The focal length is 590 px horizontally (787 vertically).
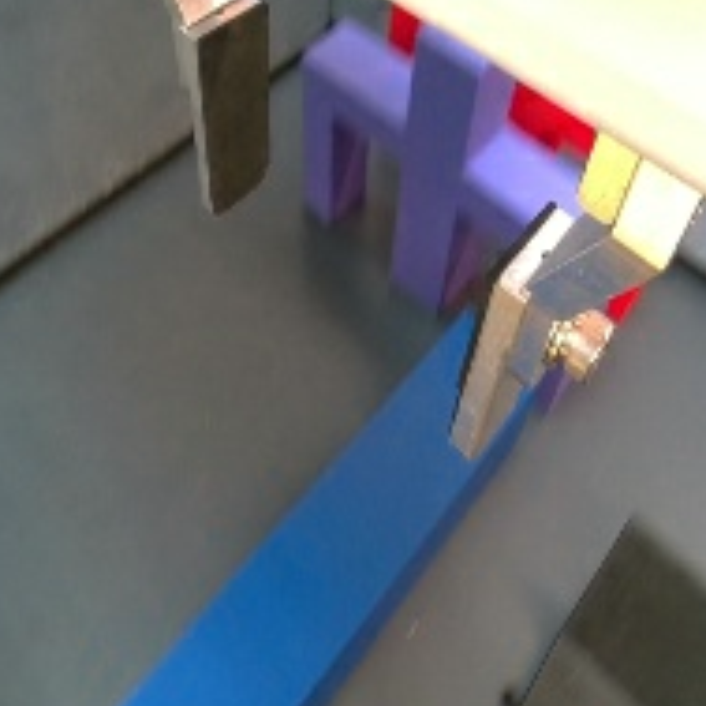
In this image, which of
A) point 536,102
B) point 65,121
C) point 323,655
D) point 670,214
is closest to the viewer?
point 670,214

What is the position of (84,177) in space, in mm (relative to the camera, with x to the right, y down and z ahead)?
(-144, -71, 307)

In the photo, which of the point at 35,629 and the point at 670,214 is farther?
the point at 35,629

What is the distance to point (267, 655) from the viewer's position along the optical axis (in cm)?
17.2

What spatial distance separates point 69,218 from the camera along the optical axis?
0.995ft

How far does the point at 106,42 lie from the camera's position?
1.030ft

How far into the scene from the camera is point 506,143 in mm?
249

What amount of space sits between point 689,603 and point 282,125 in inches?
11.18

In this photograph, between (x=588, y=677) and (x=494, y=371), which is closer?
(x=494, y=371)

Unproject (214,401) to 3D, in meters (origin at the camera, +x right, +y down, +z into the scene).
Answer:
(-0.063, 0.017, 0.261)

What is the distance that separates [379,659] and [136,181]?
0.791 ft

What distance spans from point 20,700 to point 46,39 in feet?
0.789

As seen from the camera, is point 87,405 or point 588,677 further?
point 87,405

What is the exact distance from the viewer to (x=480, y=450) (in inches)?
5.60

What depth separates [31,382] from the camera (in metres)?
0.260

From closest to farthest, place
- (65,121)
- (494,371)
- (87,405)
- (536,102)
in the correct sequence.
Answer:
1. (494,371)
2. (87,405)
3. (536,102)
4. (65,121)

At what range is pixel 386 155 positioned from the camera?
355 mm

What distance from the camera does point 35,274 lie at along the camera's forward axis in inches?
11.54

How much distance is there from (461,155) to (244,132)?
111 millimetres

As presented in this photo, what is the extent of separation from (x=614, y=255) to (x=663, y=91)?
0.039 metres

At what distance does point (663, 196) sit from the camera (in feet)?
0.307

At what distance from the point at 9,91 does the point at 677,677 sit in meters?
0.342

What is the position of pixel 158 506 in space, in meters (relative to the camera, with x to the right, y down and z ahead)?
(-0.080, 0.047, 0.234)
